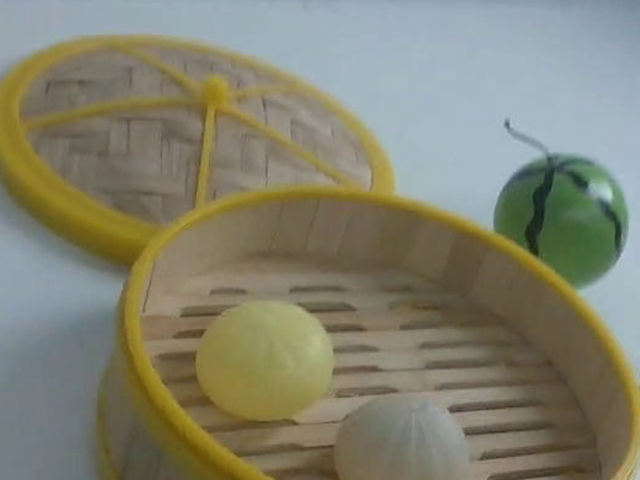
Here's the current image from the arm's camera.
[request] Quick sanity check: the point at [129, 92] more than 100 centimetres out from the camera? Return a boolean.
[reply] false
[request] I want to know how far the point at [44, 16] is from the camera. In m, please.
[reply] approximately 0.747 metres
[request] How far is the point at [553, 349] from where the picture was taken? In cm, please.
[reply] approximately 53.0 centimetres
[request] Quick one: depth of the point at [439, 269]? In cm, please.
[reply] approximately 55.7 centimetres
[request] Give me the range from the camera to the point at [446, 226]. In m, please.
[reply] approximately 0.546 metres
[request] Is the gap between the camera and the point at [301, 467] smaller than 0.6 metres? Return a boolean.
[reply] true
